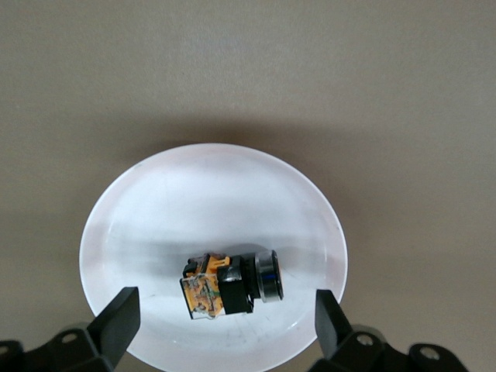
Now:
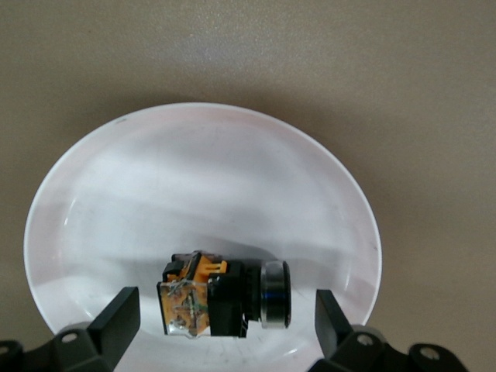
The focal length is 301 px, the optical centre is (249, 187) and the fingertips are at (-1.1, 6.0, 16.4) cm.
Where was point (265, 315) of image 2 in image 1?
[263, 292]
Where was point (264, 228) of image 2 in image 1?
[254, 228]
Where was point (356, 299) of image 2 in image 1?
[333, 275]
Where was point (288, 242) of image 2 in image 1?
[274, 236]
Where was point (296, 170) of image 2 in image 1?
[270, 180]
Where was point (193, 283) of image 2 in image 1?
[205, 275]
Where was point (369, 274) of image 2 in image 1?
[339, 253]
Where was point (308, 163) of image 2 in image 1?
[277, 175]
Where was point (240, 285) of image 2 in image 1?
[241, 273]
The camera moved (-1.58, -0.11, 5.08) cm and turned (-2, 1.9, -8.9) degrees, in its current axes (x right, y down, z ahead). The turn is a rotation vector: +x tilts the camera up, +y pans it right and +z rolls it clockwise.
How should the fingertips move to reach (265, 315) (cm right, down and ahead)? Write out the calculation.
Match in image 1: (263, 292)
Lens distortion: small
With the camera's turn undone = (263, 292) rotated by (2, -1.9, 8.9) degrees = (238, 280)
Shift in y = 280 − 315 = -35 px
Pixels from centre = 280 − 187 = 93 px
Depth = (focal length × move down − pixels from centre × move ahead) ÷ shift = (301 × (-0.11) − 93 × 5.08) ÷ (-35) = (-33.11 − 472.44) ÷ (-35) = -505.55 ÷ (-35) = 14.4 cm
Right of the camera = (x − centre x) × depth ÷ focal length = (265 − 249) × 14.4 ÷ 301 = 0.8 cm
Down from the camera = (y − centre y) × depth ÷ focal length = (315 − 187) × 14.4 ÷ 301 = 6.1 cm
Offset = (right, down, depth) − fingertips = (0.8, 6.1, 14.4) − (-1.1, 6.0, 16.4) = (1.9, 0.1, -2.0) cm
Between the fingers? yes
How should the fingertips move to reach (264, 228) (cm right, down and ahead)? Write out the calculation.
Match in image 1: (254, 228)
Lens distortion: small
With the camera's turn undone = (254, 228) rotated by (2, -1.9, 8.9) degrees = (238, 217)
Shift in x = 238 − 264 = -26 px
Pixels from centre = 238 − 249 = -11 px
Depth = (focal length × move right − pixels from centre × move ahead) ÷ shift = (301 × (-1.58) − (-11) × 5.08) ÷ (-26) = (-475.58 − (-55.88)) ÷ (-26) = -419.7 ÷ (-26) = 16.1 cm
Right of the camera = (x − centre x) × depth ÷ focal length = (264 − 249) × 16.1 ÷ 301 = 0.8 cm
Down from the camera = (y − centre y) × depth ÷ focal length = (228 − 187) × 16.1 ÷ 301 = 2.2 cm
Offset = (right, down, depth) − fingertips = (0.8, 2.2, 16.1) − (-1.1, 6.0, 16.4) = (1.9, -3.8, -0.3) cm
Between the fingers? no
